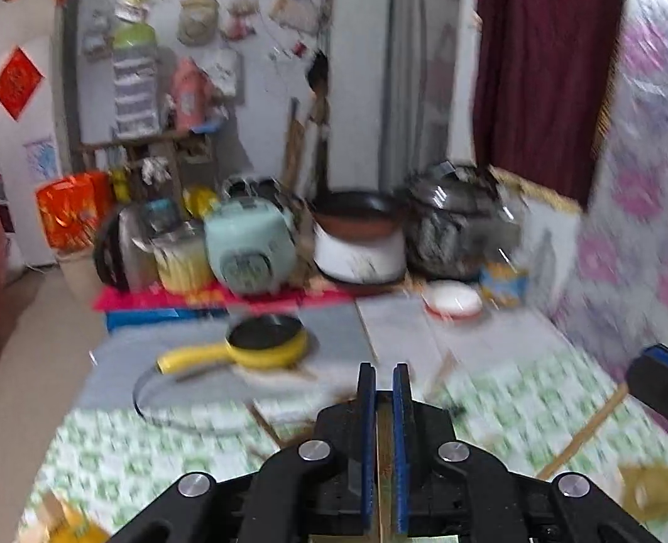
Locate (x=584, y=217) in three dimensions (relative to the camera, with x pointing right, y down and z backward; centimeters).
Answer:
(50.4, -11.3, -66.1)

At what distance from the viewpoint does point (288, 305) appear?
0.899m

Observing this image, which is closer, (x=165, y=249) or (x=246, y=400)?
(x=246, y=400)

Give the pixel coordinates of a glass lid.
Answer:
[180, 403]

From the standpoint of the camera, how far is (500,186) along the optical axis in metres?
0.952

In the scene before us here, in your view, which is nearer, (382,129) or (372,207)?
(372,207)

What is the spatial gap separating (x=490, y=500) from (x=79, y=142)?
105.00 inches

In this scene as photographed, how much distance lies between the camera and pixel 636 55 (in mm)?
437

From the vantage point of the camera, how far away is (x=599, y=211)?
0.607 meters

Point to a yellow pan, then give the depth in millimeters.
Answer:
(266, 344), 686 millimeters

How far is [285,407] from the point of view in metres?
0.578

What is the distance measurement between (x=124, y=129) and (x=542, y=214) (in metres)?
1.977

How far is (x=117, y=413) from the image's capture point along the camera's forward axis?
0.558 metres

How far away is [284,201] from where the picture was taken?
3.025ft

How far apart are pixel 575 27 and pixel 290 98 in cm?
186.0

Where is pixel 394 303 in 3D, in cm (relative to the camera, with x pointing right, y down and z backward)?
(13.9, 7.4, -87.9)

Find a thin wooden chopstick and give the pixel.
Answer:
(385, 485)

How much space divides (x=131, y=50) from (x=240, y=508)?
7.034ft

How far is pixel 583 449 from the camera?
429mm

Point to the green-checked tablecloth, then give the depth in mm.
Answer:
(508, 416), 515 mm
